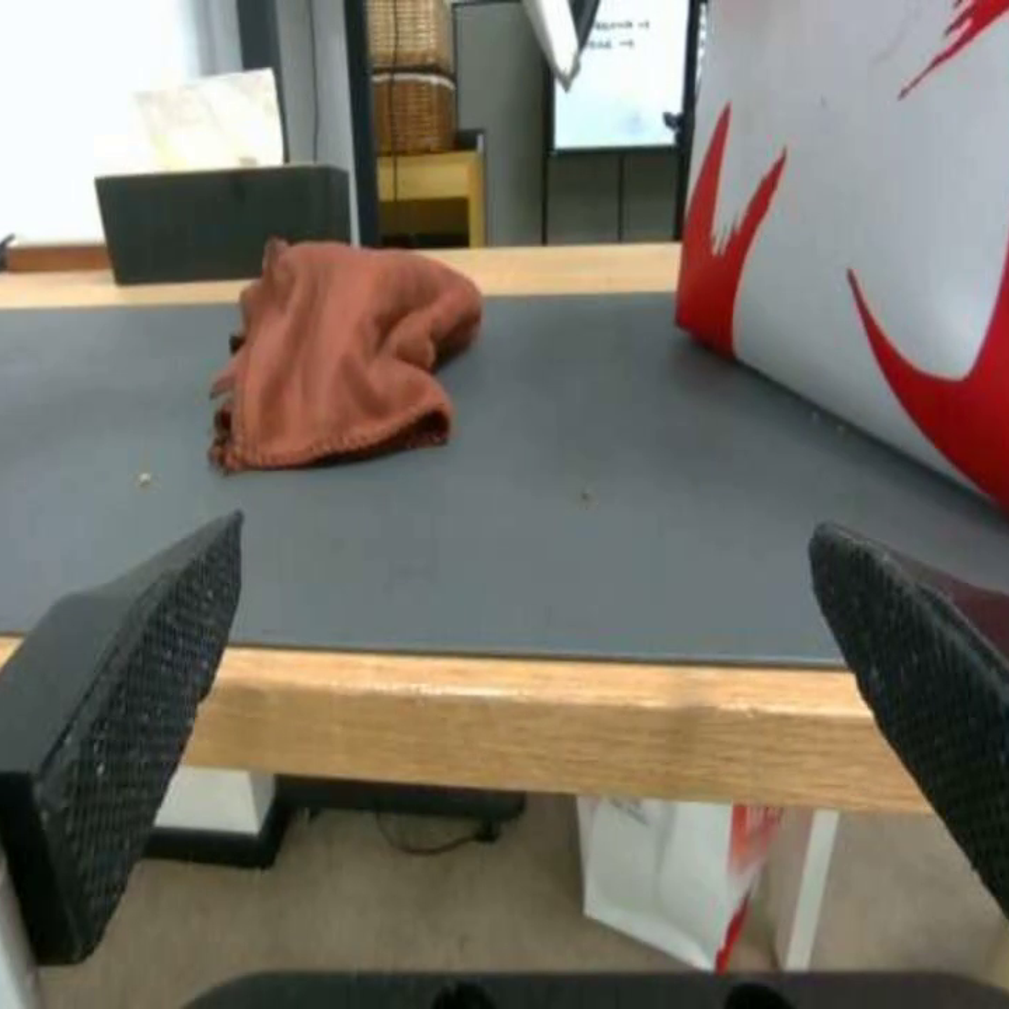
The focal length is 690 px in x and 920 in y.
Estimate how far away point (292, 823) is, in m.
1.179
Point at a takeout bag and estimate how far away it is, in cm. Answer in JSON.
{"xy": [671, 870], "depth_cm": 91.3}
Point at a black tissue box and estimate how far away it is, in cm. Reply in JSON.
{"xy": [177, 226], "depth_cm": 66.1}
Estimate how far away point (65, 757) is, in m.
0.073
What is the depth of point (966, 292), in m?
0.219
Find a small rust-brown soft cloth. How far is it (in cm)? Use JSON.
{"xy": [349, 327], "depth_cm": 30.0}
